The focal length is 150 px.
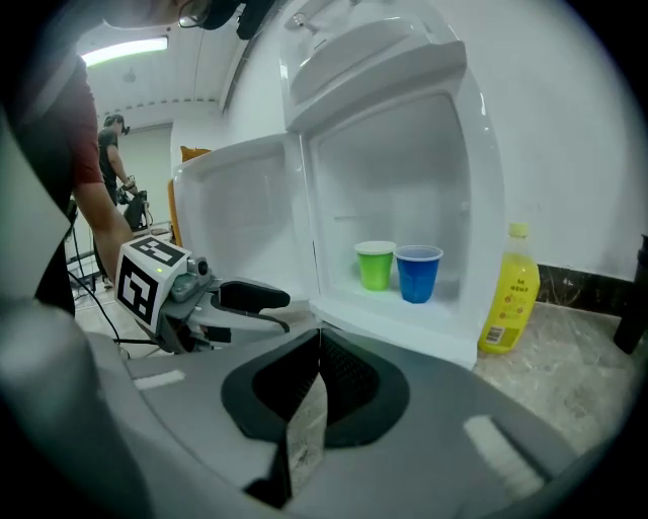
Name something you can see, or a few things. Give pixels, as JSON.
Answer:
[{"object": "yellow bottle", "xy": [510, 295]}, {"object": "person", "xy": [108, 152]}]

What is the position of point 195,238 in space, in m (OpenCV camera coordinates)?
(-0.294, -0.041, 0.307)

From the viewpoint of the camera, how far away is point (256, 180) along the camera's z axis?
31.0cm

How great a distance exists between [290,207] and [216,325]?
0.266m

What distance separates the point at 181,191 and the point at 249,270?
0.254m

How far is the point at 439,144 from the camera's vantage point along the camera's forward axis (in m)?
0.221

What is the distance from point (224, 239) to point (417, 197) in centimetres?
45.6

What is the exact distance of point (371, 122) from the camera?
0.656ft

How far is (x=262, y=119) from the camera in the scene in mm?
1050

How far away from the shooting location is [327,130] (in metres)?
0.234

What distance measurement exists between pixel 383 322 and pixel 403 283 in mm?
73

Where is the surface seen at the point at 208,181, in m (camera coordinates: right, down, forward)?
(-0.268, -0.178, 0.300)

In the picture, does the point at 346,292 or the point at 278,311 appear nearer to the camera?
the point at 346,292

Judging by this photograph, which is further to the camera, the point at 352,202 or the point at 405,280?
the point at 352,202

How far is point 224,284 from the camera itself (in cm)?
18.4

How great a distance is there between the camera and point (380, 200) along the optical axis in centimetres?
35.6

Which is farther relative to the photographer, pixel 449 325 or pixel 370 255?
pixel 370 255

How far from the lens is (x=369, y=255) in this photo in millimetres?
261
